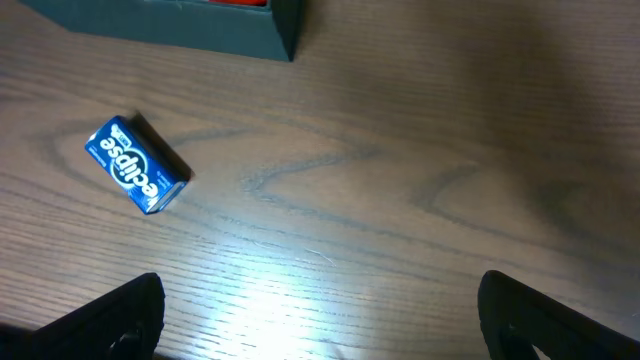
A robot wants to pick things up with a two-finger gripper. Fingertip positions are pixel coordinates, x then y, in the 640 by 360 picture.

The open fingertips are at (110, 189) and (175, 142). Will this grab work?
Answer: Yes

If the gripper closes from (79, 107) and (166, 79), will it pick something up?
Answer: No

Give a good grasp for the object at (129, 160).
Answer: [[119, 189], [167, 141]]

